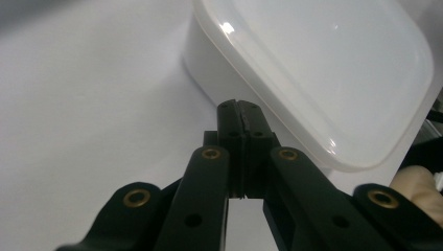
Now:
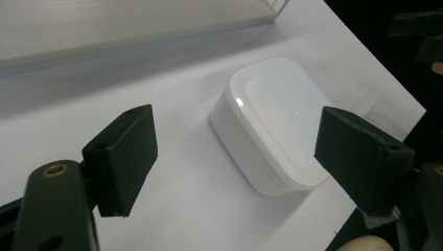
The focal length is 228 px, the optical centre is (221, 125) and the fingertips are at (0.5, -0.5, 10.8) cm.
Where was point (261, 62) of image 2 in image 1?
out of view
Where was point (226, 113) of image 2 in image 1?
[204, 48]
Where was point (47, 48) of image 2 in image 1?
out of view
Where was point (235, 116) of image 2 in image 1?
[217, 51]
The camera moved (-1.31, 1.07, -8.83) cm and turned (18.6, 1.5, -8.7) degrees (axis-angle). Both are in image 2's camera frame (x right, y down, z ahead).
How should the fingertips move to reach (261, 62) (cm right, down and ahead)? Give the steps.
Same point in image 1: out of view, so can't triangulate
Depth ~ 22.8 cm
Right of the camera = (x - centre x) * depth / focal length = (261 - 221) * 22.8 / 228 = 4.0 cm
Down from the camera = (y - centre y) * depth / focal length = (62 - 125) * 22.8 / 228 = -6.3 cm
From the fingertips = (right, down, depth) - fingertips = (4.0, -6.3, 22.8) - (0.5, -0.5, 10.8) = (3.5, -5.8, 12.0) cm
Is that point where the fingertips would close? no
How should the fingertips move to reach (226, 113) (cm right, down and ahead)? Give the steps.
Same point in image 1: (204, 48)
Lens distortion: small
With the camera's turn undone = (204, 48) rotated by (-18.6, -1.5, 8.7) degrees = (205, 122)
Shift in x = 205 - 226 = -21 px
Pixels from centre = 205 - 221 = -16 px
Depth = (focal length * move right - pixels from centre * move ahead) / shift = (228 * (-1.31) - (-16) * (-8.83)) / (-21) = (-298.68 - 141.28) / (-21) = -439.96 / (-21) = 21.0 cm
Right of the camera = (x - centre x) * depth / focal length = (226 - 221) * 21.0 / 228 = 0.5 cm
Down from the camera = (y - centre y) * depth / focal length = (113 - 125) * 21.0 / 228 = -1.1 cm
From the fingertips = (right, down, depth) - fingertips = (0.5, -1.1, 21.0) - (0.5, -0.5, 10.8) = (0.0, -0.6, 10.2) cm
Is that point where the fingertips would close? no
